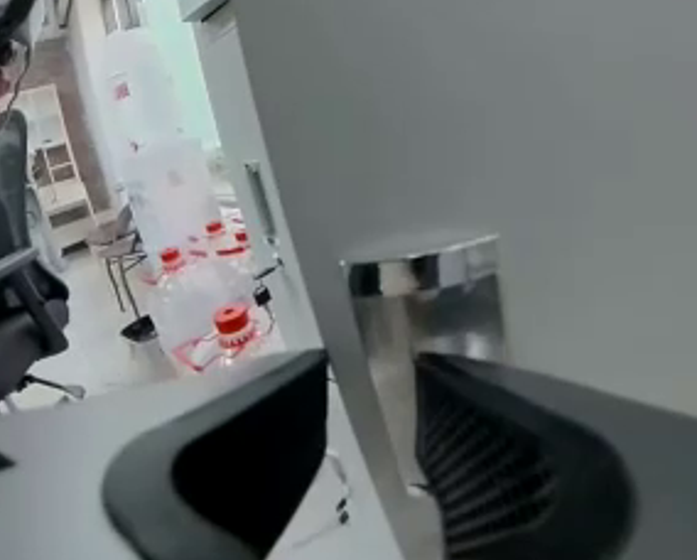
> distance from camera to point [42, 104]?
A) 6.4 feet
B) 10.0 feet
B)
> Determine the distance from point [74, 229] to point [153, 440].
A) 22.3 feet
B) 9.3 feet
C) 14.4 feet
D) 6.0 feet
C)
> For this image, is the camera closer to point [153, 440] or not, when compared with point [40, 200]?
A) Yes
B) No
A)
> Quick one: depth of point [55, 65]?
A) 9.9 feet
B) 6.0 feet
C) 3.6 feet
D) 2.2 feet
A)
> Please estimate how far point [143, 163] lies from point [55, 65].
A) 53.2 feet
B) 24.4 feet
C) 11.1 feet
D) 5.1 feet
C)
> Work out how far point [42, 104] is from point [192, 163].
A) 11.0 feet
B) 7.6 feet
A)
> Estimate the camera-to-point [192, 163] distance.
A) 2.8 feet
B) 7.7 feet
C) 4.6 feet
C)
